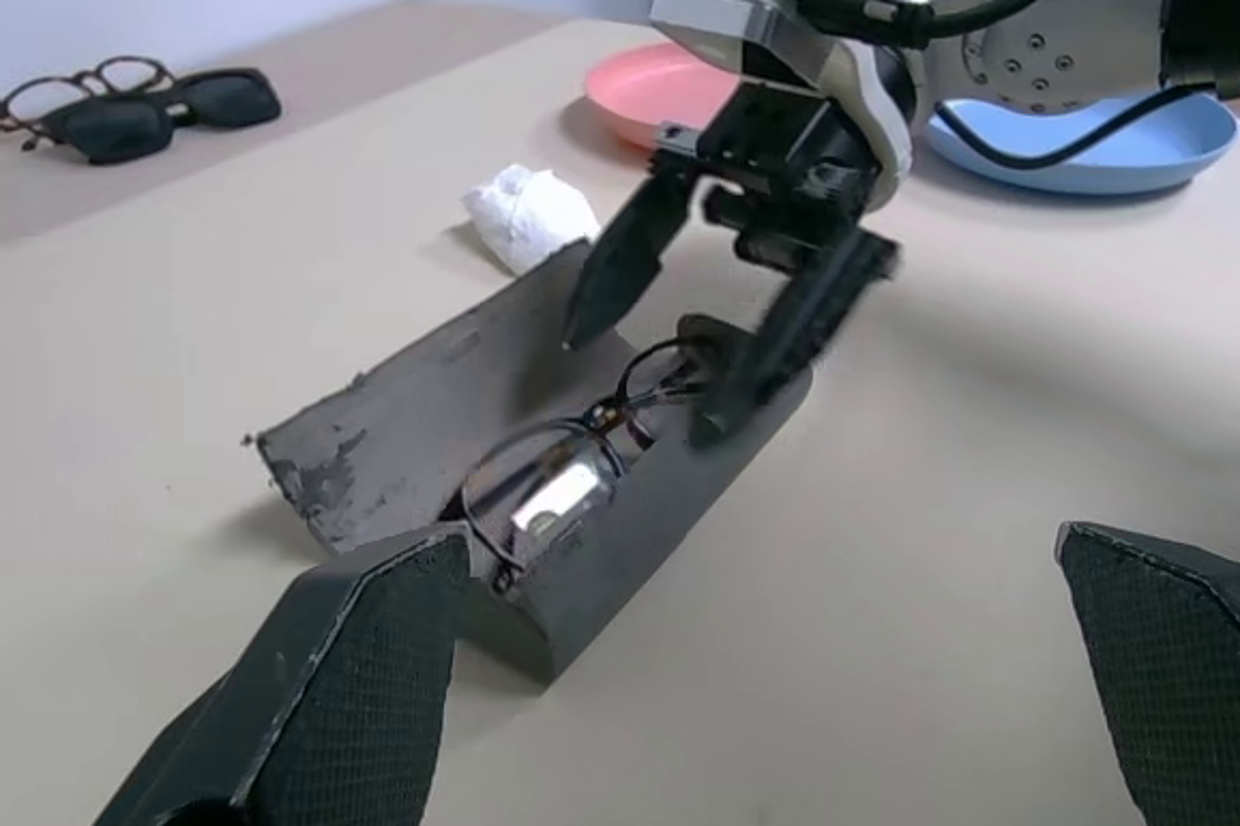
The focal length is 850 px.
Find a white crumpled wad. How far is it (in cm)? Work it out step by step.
Location: (530, 211)
Endpoints: (479, 239), (577, 190)
Apparent span = √((577 - 479)² + (239 - 190)²) = 110 px
Actual span ≈ 5.7 cm
Distance from the camera = focal length · actual span / apparent span = 850 · 5.7 / 110 = 44.0 cm
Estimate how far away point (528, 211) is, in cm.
41.0
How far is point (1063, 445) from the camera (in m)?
0.307
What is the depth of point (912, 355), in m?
0.349
